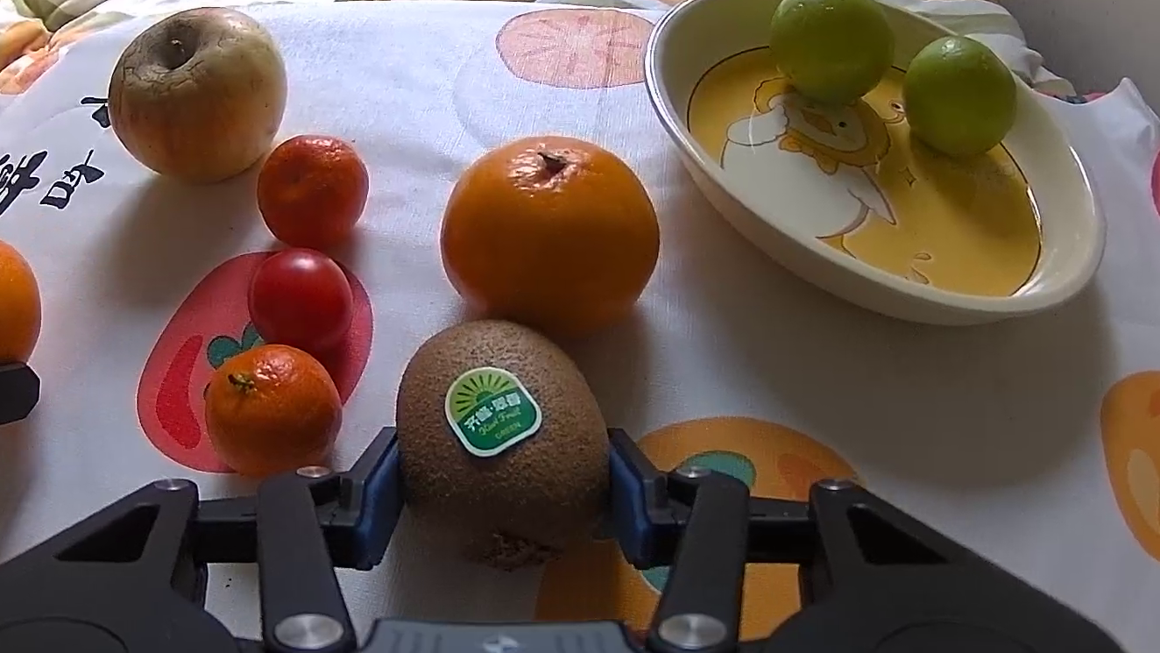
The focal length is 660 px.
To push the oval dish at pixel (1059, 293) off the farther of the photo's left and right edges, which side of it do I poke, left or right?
right

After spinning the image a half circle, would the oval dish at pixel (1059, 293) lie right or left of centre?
left

